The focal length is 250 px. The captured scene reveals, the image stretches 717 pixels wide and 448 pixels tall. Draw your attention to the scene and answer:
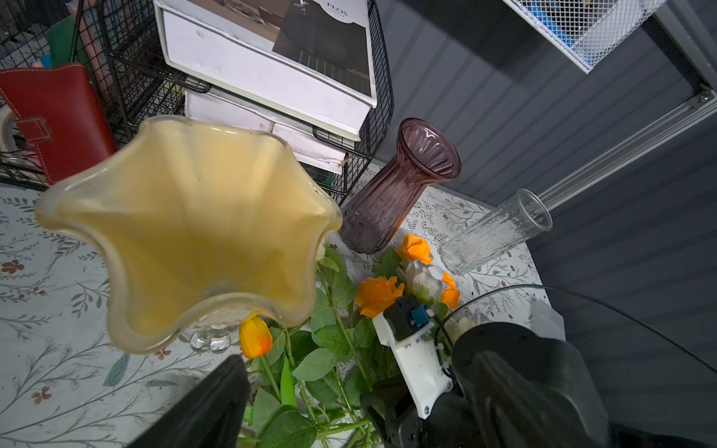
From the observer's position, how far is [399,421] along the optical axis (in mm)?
226

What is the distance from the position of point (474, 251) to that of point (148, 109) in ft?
2.00

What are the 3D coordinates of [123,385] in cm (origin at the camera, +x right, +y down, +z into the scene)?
(-23.7, 15.3, 25.2)

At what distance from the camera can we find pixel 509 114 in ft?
1.81

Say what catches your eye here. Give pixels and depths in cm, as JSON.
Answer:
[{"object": "creamy-yellow vase", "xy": [186, 233], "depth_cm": 20.6}]

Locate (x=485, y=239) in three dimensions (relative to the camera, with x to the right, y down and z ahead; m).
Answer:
(0.237, 0.029, 0.470)

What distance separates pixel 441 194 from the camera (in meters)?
0.67

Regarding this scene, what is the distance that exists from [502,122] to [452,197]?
204mm

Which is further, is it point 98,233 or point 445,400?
point 445,400

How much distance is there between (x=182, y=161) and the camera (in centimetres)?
17.7

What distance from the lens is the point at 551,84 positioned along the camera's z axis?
1.637 feet

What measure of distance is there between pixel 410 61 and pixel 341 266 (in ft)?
1.24

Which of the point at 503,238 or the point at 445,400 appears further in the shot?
the point at 503,238

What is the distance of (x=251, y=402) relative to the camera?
292 mm

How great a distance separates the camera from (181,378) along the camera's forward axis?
27.4 centimetres

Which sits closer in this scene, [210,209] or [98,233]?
[98,233]

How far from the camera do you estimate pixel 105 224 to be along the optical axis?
0.13 metres

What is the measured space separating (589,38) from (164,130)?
1.601ft
